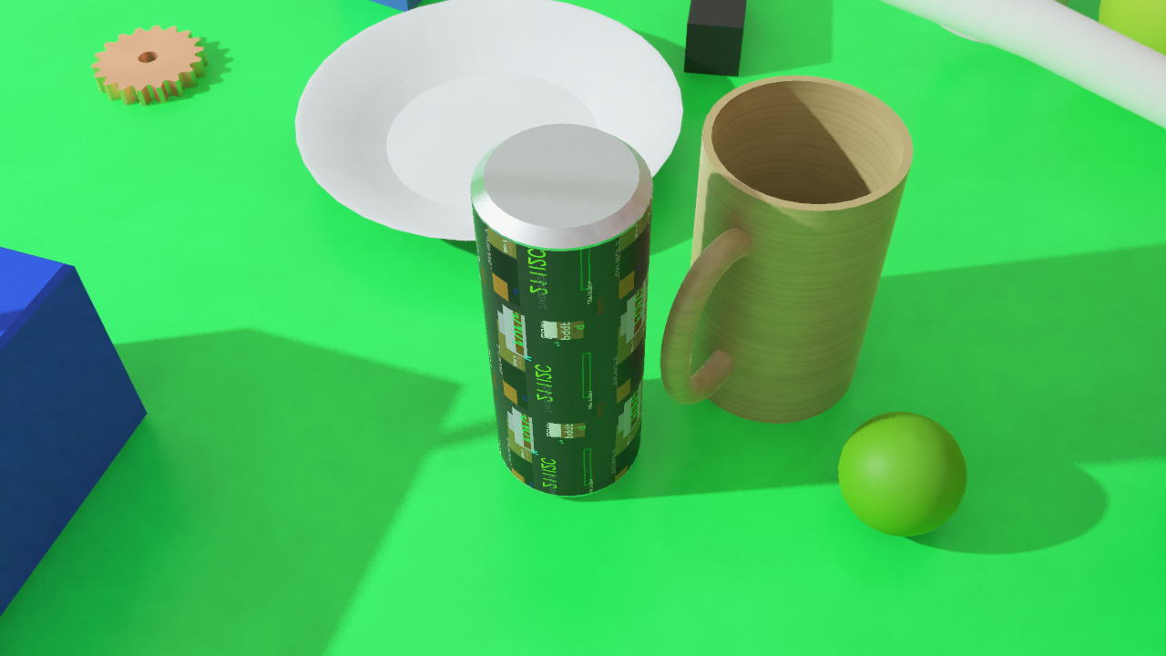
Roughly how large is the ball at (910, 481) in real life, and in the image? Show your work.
True size ≈ 4.2 cm
Endpoints: (857, 428), (948, 519)
Apparent size = √((948 - 857)² + (519 - 428)²) = 129 px
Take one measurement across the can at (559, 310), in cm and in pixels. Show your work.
True size ≈ 5.0 cm
Endpoints: (484, 310), (646, 310)
Apparent size = 646 - 484 = 162 px
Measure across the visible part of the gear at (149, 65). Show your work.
True size ≈ 5.4 cm
Endpoints: (97, 84), (202, 47)
Apparent size = √((202 - 97)² + (84 - 47)²) = 111 px
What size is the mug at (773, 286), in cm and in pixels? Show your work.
True size ≈ 12.8 cm
Endpoints: (742, 417), (823, 77)
Apparent size = √((823 - 742)² + (417 - 77)²) = 350 px
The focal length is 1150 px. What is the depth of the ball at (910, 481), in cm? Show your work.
Distance from the camera = focal length · true size / apparent size = 1150 · 4.2 / 129 = 37.4 cm
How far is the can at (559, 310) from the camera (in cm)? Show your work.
Distance from the camera = focal length · true size / apparent size = 1150 · 5.0 / 162 = 35.5 cm
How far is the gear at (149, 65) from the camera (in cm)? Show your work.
Distance from the camera = focal length · true size / apparent size = 1150 · 5.4 / 111 = 55.9 cm
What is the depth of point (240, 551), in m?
0.40
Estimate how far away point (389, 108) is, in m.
0.55
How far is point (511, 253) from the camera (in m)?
0.32
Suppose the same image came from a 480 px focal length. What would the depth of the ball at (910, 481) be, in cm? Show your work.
Distance from the camera = focal length · true size / apparent size = 480 · 4.2 / 129 = 15.6 cm
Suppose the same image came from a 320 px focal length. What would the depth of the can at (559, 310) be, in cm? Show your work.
Distance from the camera = focal length · true size / apparent size = 320 · 5.0 / 162 = 9.9 cm
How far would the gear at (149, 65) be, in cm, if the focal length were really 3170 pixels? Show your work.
Distance from the camera = focal length · true size / apparent size = 3170 · 5.4 / 111 = 154.2 cm
